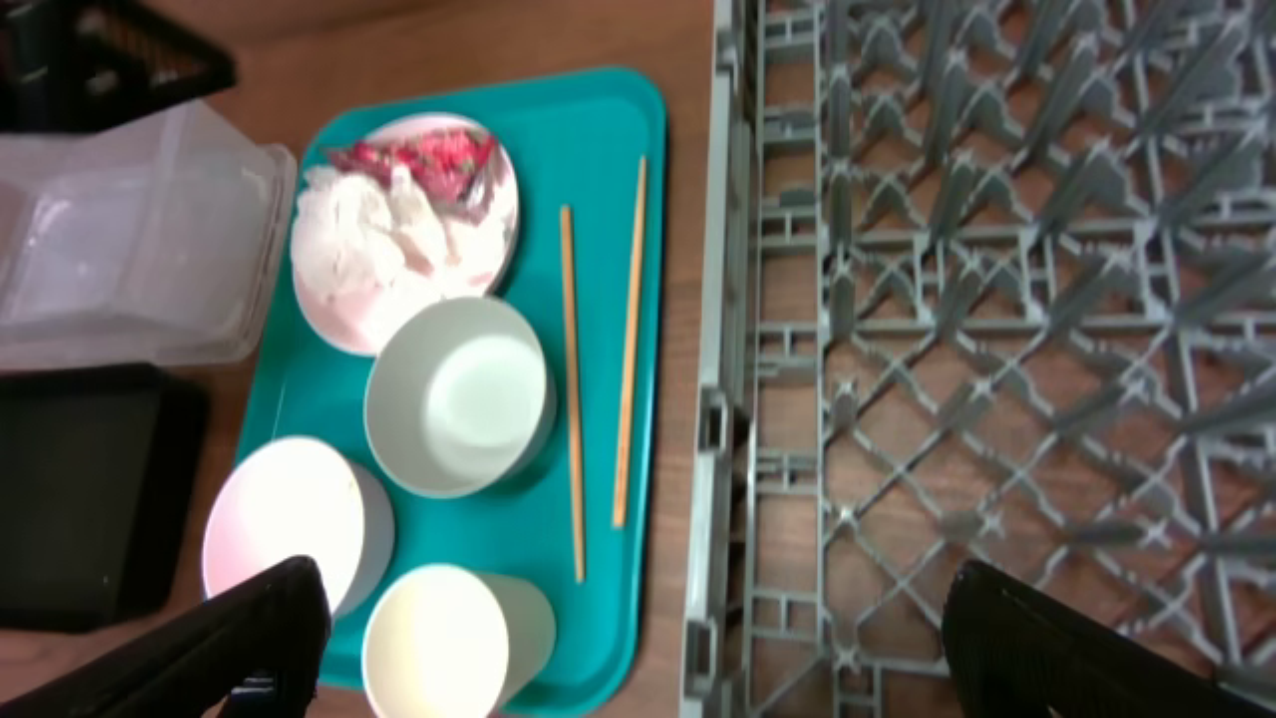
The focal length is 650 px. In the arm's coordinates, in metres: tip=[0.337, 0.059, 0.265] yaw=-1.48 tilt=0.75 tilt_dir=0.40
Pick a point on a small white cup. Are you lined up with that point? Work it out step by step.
Small white cup: pixel (304, 501)
Going straight down, the gripper lands at: (772, 556)
Error right in the image: about -0.298 m
Error up in the image: about 0.030 m
Image right, in the arm's axes = (cos(yaw), sin(yaw)) = (cos(-1.48), sin(-1.48)) = (0.091, -0.996)
Image up, in the arm's axes = (-sin(yaw), cos(yaw)) = (0.996, 0.091)
Move = error right * image right + error up * image up = -0.298 * (0.091, -0.996) + 0.030 * (0.996, 0.091) = (0.003, 0.300) m
Goal = tip + move = (0.337, 0.059) + (0.003, 0.300) = (0.340, 0.359) m
Length of the move = sqrt(0.003^2 + 0.300^2) = 0.300 m
Lined up (within 0.02 m)? 0.300 >= 0.02, so no
